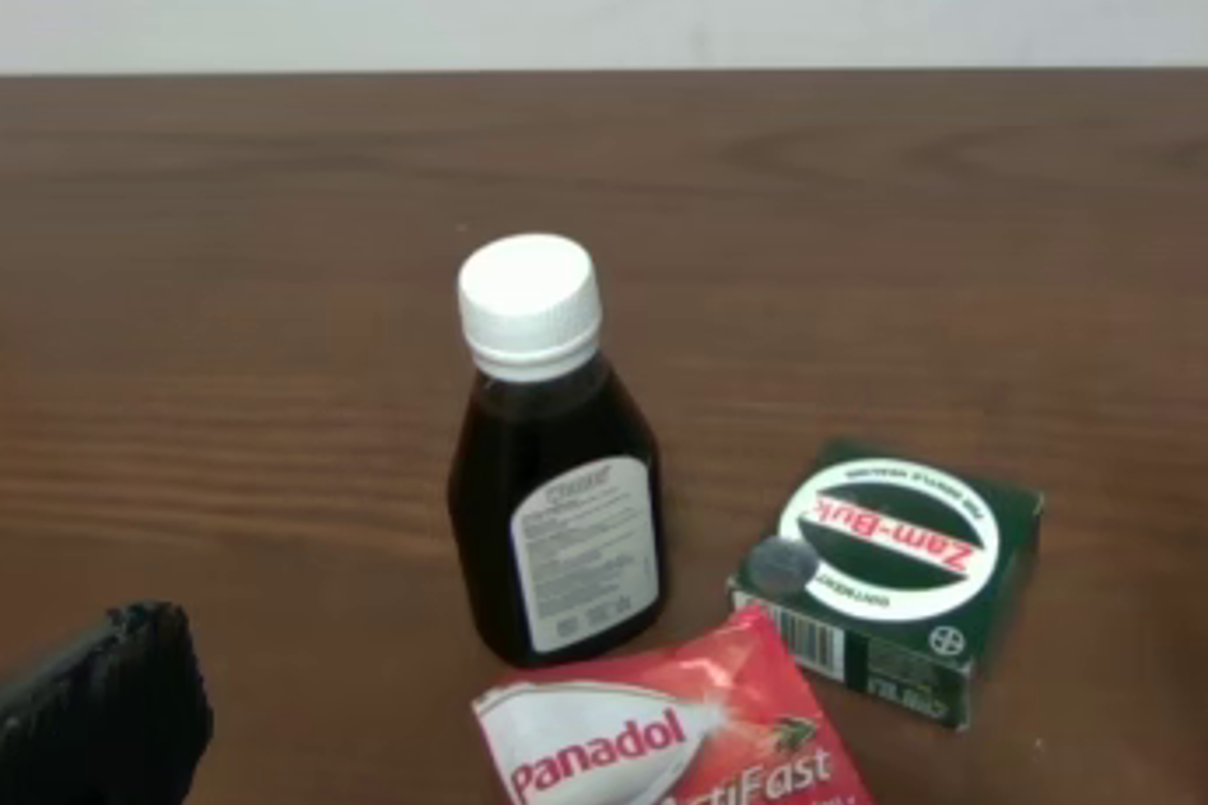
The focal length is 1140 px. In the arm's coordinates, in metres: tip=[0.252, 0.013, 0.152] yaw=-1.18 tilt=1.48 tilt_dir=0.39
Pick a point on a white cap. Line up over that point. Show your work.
White cap: at (530, 299)
Where the gripper would land: below the picture
Gap right in the picture ≈ -0.039 m
Gap up in the picture ≈ 0.138 m
Picture right, in the arm's axes = (cos(yaw), sin(yaw)) = (cos(-1.18), sin(-1.18)) = (0.381, -0.925)
Picture up, in the arm's axes = (-sin(yaw), cos(yaw)) = (0.925, 0.381)
Move = gap right × picture right + gap up × picture up = -0.039 × (0.381, -0.925) + 0.138 × (0.925, 0.381) = (0.113, 0.089) m
Target = tip + move = (0.252, 0.013) + (0.113, 0.089) = (0.365, 0.102) m
Distance to move = √(0.113² + 0.089²) = 0.144 m
Lined up before moving (within 0.02 m)? 0.144 ≥ 0.02, so no
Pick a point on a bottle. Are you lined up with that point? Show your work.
Bottle: at (551, 481)
Where the gripper would land: below the picture
Gap right in the picture ≈ -0.038 m
Gap up in the picture ≈ 0.129 m
Picture right, in the arm's axes = (cos(yaw), sin(yaw)) = (cos(-1.18), sin(-1.18)) = (0.381, -0.925)
Picture up, in the arm's axes = (-sin(yaw), cos(yaw)) = (0.925, 0.381)
Move = gap right × picture right + gap up × picture up = -0.038 × (0.381, -0.925) + 0.129 × (0.925, 0.381) = (0.105, 0.084) m
Target = tip + move = (0.252, 0.013) + (0.105, 0.084) = (0.357, 0.097) m
Distance to move = √(0.105² + 0.084²) = 0.134 m
Lined up (within 0.02 m)? 0.134 ≥ 0.02, so no
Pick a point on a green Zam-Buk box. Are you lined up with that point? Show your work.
Green Zam-Buk box: at (887, 568)
Where the gripper would land: below the picture
Gap right in the picture ≈ 0.042 m
Gap up in the picture ≈ 0.135 m
Picture right, in the arm's axes = (cos(yaw), sin(yaw)) = (cos(-1.18), sin(-1.18)) = (0.381, -0.925)
Picture up, in the arm's axes = (-sin(yaw), cos(yaw)) = (0.925, 0.381)
Move = gap right × picture right + gap up × picture up = 0.042 × (0.381, -0.925) + 0.135 × (0.925, 0.381) = (0.141, 0.013) m
Target = tip + move = (0.252, 0.013) + (0.141, 0.013) = (0.393, 0.026) m
Distance to move = √(0.141² + 0.013²) = 0.142 m
Lined up (within 0.02 m)? 0.142 ≥ 0.02, so no
